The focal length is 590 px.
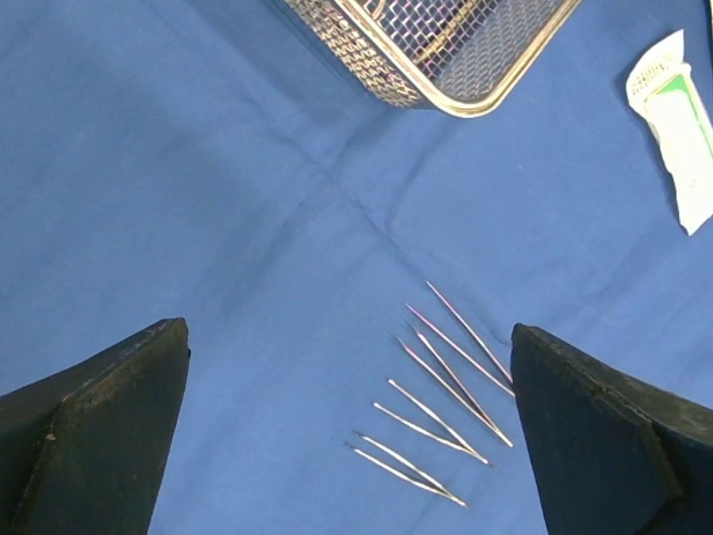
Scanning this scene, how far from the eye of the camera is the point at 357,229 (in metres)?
0.314

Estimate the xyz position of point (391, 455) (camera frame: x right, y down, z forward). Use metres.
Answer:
(0.021, 0.112, 0.350)

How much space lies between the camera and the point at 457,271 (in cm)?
34.2

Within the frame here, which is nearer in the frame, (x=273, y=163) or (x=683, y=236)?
(x=273, y=163)

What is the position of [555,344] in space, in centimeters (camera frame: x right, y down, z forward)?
(4.1, 1.6, 12.0)

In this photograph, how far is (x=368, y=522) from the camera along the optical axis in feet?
1.158

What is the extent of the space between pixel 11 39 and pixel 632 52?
0.341 metres

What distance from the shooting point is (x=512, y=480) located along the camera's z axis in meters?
0.390

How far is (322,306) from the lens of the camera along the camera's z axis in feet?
1.033

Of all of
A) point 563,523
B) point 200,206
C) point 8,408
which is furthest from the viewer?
point 200,206

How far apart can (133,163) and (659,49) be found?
1.059 feet

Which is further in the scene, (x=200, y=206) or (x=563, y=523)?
(x=200, y=206)

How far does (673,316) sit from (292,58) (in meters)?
0.322

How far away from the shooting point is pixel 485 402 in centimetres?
36.8

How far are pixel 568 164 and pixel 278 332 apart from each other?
8.03 inches

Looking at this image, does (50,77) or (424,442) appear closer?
(50,77)

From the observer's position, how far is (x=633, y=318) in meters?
0.404

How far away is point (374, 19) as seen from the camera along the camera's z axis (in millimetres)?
225

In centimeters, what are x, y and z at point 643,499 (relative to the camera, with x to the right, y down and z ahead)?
(4.0, 3.2, 8.1)

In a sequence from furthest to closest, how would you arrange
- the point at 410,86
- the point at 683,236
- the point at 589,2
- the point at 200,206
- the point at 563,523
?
the point at 683,236, the point at 589,2, the point at 200,206, the point at 410,86, the point at 563,523

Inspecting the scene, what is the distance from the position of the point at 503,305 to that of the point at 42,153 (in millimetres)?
262

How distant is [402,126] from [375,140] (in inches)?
0.68

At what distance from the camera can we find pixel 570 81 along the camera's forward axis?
348 mm
